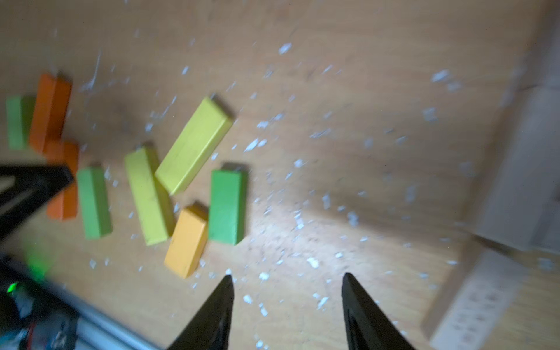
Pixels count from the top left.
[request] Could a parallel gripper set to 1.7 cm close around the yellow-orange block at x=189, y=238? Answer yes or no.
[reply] No
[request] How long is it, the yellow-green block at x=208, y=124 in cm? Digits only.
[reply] 9.2
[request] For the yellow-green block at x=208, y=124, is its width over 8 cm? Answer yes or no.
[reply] No
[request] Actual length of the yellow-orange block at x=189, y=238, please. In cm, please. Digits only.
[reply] 6.3
